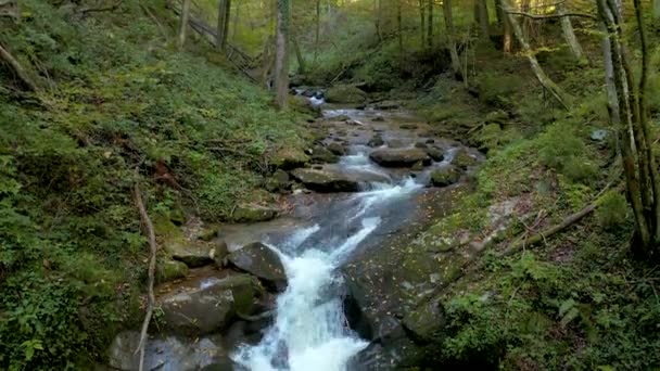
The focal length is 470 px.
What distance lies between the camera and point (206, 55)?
1709 cm

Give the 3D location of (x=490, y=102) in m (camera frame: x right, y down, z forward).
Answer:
(5.48, -2.84, 16.20)

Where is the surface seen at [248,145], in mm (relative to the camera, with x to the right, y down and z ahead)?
(-1846, -892, 10656)

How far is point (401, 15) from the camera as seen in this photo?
2303 cm

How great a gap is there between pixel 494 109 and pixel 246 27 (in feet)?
54.6

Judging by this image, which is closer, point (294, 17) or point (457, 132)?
point (457, 132)

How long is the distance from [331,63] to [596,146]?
21.9 m

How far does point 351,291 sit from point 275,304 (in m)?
1.13

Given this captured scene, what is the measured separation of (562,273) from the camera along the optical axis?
5816 millimetres

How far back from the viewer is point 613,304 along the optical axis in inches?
209

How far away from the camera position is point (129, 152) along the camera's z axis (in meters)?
8.07

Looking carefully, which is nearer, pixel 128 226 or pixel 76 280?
pixel 76 280

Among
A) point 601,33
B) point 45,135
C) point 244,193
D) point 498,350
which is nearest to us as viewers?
point 601,33

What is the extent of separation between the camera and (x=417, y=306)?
6410 millimetres

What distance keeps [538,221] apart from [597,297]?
5.43 feet

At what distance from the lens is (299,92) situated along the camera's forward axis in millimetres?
24656

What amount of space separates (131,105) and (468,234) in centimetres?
596

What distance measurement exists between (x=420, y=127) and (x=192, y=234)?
10171 millimetres

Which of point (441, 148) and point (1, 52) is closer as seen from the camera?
point (1, 52)

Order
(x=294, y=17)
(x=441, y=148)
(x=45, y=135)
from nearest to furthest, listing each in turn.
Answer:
(x=45, y=135)
(x=441, y=148)
(x=294, y=17)

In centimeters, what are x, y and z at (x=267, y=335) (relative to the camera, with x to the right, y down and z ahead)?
(-86, 208, 655)

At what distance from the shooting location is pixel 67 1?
12.0 meters

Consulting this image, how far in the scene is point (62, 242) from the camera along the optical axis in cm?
592
